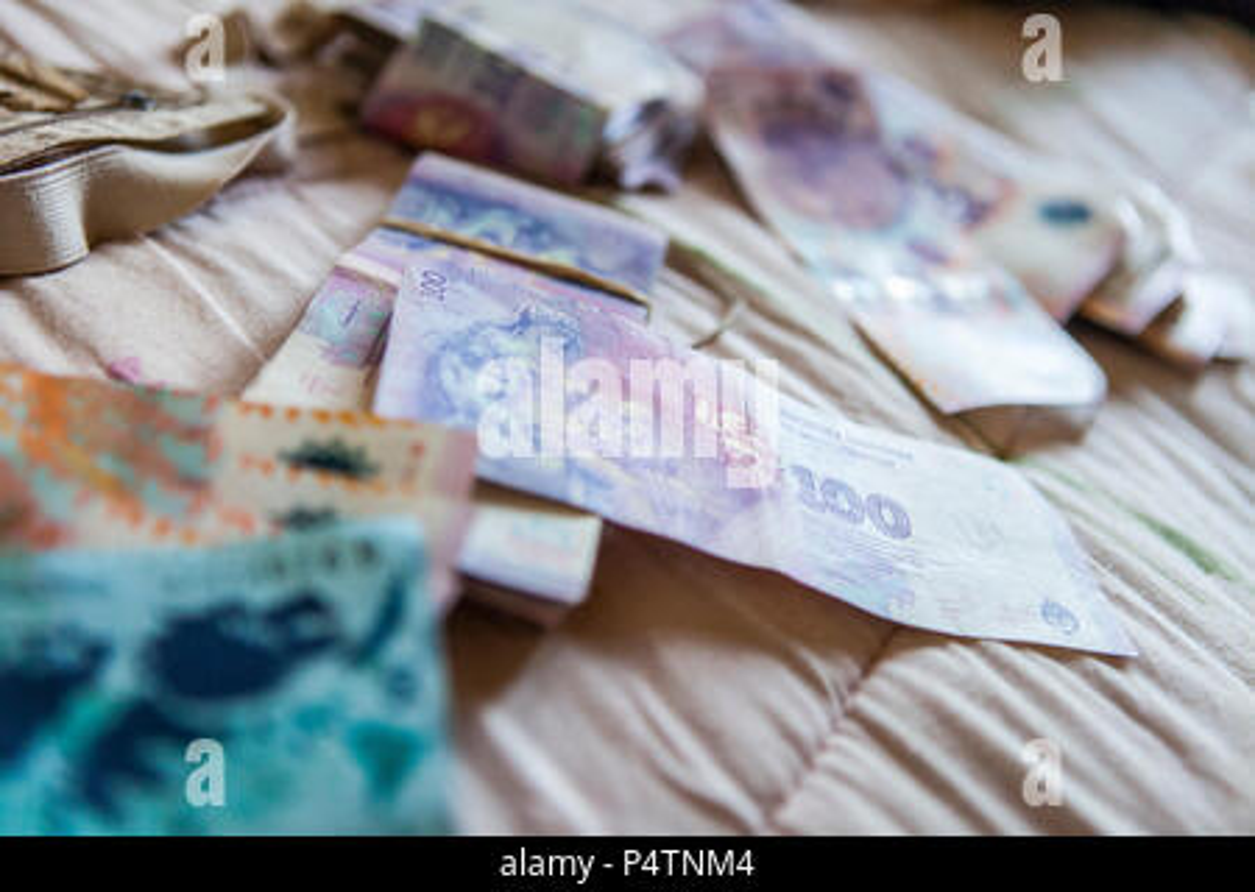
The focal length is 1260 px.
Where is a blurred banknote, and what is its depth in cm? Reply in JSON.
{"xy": [734, 461], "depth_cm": 22.1}
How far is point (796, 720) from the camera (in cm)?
20.2
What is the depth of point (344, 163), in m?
0.284
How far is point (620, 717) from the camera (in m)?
0.194
